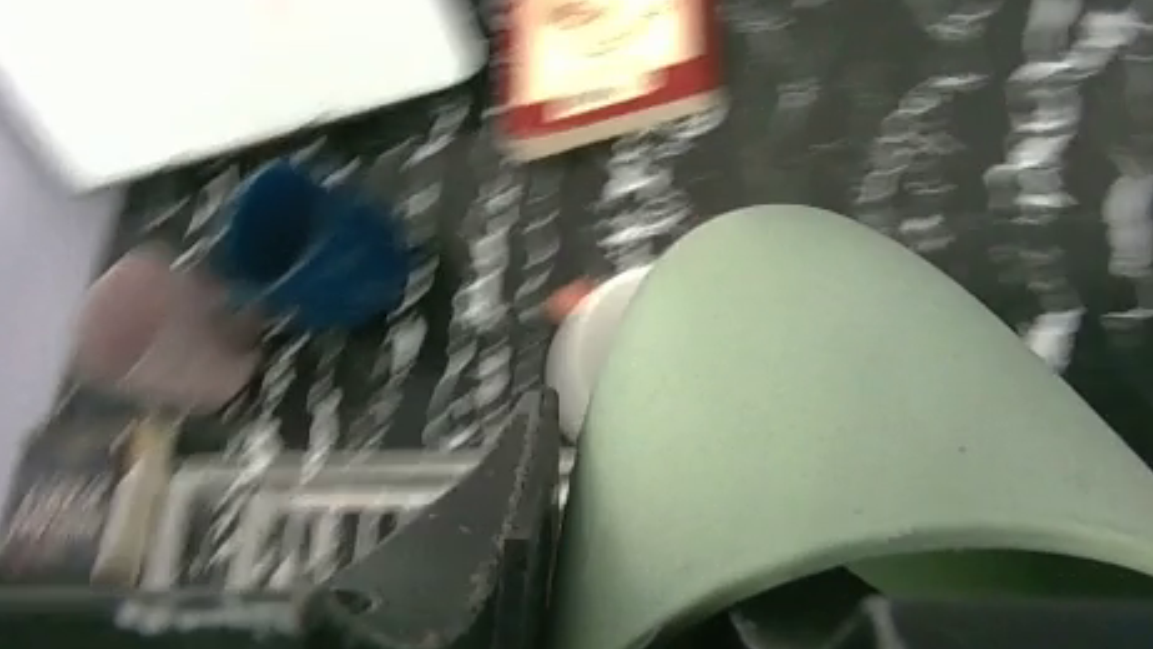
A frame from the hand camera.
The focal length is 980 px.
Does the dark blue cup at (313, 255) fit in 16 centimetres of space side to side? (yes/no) yes
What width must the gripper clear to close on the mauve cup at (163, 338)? 11.6 centimetres
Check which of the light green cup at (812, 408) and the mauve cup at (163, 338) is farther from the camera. the mauve cup
